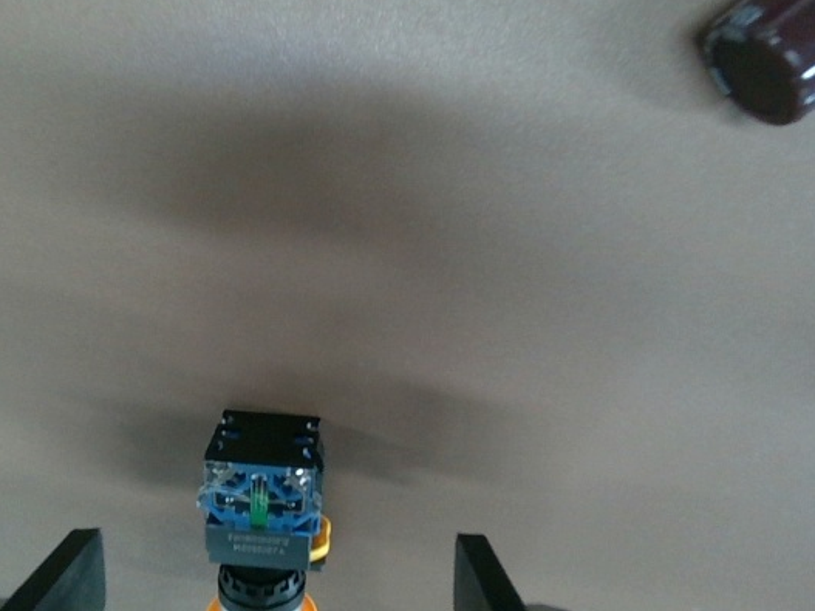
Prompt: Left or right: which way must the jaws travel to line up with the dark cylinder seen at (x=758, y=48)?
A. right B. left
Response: A

